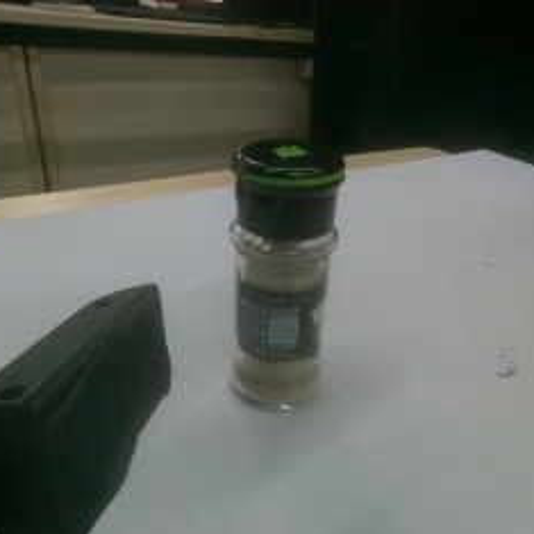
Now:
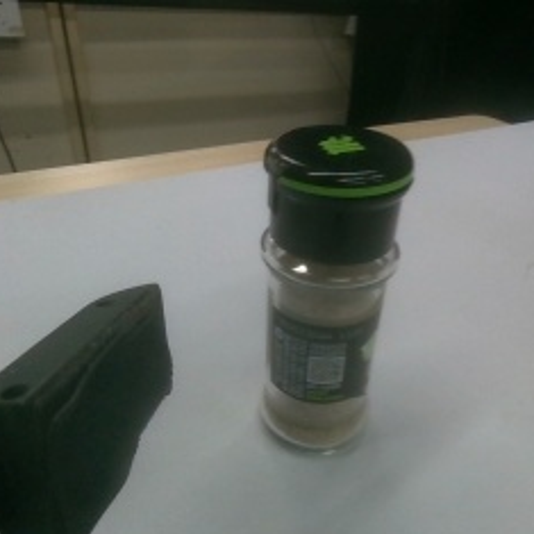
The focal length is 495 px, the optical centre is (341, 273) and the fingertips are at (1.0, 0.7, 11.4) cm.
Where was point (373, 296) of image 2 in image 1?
[320, 267]
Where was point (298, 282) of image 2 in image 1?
[260, 257]
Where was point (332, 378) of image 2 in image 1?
[289, 338]
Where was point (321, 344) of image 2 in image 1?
[279, 308]
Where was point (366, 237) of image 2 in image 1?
[312, 218]
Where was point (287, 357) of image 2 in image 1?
[252, 322]
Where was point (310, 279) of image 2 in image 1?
[269, 253]
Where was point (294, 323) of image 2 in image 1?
[256, 291]
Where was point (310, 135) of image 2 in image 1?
[266, 145]
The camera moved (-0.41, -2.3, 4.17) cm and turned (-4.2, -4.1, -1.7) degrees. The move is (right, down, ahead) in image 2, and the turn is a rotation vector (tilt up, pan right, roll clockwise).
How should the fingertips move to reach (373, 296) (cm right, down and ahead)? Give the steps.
Same point in image 1: (320, 267)
Lens distortion: small
Corrected for the turn = (320, 267) rotated by (4.2, 4.1, 1.7) degrees = (356, 231)
Disparity in y = 231 - 296 = -65 px
Pixels from centre = 231 - 273 = -42 px
Depth = (focal length * move down - pixels from centre * move ahead) / disparity = (495 * (-2.3) - (-42) * 4.17) / (-65) = (-1138.5 - (-175.14)) / (-65) = -963.36 / (-65) = 14.8 cm
Right of the camera = (x - centre x) * depth / focal length = (373 - 341) * 14.8 / 495 = 1.0 cm
Down from the camera = (y - centre y) * depth / focal length = (296 - 273) * 14.8 / 495 = 0.7 cm
From the fingertips = (right, down, depth) - fingertips = (1.0, 0.7, 14.8) - (1.0, 0.7, 11.4) = (0.0, 0.0, 3.4) cm
Would the fingertips close on that exact spot? no
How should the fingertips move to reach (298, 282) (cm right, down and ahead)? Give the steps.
Same point in image 1: (260, 257)
Lens distortion: small
Corrected for the turn = (260, 257) rotated by (4.2, 4.1, 1.7) degrees = (297, 219)
Disparity in y = 219 - 282 = -63 px
Pixels from centre = 219 - 273 = -54 px
Depth = (focal length * move down - pixels from centre * move ahead) / disparity = (495 * (-2.3) - (-54) * 4.17) / (-63) = (-1138.5 - (-225.18)) / (-63) = -913.32 / (-63) = 14.5 cm
Right of the camera = (x - centre x) * depth / focal length = (298 - 341) * 14.5 / 495 = -1.3 cm
Down from the camera = (y - centre y) * depth / focal length = (282 - 273) * 14.5 / 495 = 0.3 cm
From the fingertips = (right, down, depth) - fingertips = (-1.3, 0.3, 14.5) - (1.0, 0.7, 11.4) = (-2.3, -0.4, 3.1) cm
Would the fingertips close on that exact spot? no
